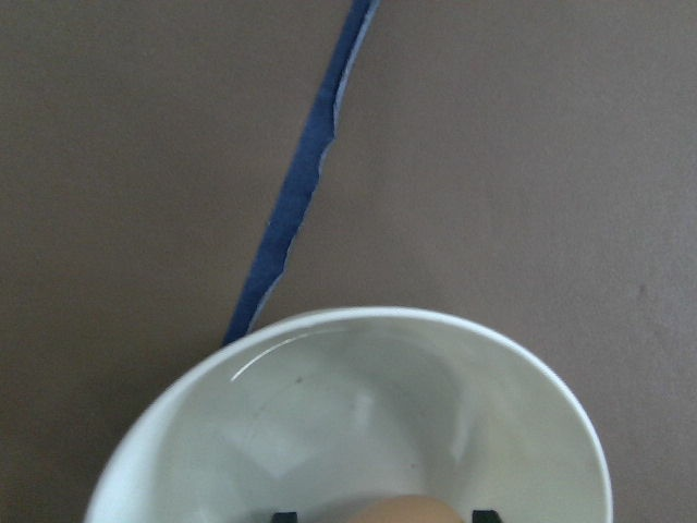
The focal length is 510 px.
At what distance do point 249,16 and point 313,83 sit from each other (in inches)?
1.07

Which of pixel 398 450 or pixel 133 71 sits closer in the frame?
pixel 133 71

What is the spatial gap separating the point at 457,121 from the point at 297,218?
2.36 inches

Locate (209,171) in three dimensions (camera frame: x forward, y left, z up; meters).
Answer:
(0.154, 0.042, 0.028)

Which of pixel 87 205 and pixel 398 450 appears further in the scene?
pixel 398 450

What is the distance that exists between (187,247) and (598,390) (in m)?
0.144

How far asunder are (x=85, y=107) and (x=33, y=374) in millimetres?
81

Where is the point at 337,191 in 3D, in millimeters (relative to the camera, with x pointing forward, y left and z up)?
(159, 4, 23)

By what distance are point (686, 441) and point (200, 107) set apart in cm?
19.8

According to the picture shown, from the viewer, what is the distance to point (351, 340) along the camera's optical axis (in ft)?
0.546

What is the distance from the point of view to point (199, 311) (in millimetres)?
157

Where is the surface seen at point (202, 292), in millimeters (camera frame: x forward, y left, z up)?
(156, 45, -9)

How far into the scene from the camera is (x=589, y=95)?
6.58 inches

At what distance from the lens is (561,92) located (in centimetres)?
16.6

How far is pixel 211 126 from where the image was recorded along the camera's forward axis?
0.154 m

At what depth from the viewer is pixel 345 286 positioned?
0.162 meters

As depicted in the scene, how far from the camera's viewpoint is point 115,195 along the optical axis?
0.497ft

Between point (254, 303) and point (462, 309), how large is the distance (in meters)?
0.068

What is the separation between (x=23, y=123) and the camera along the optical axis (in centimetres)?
14.7

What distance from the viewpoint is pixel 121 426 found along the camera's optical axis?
0.156 metres

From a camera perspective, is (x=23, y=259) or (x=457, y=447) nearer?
(x=23, y=259)
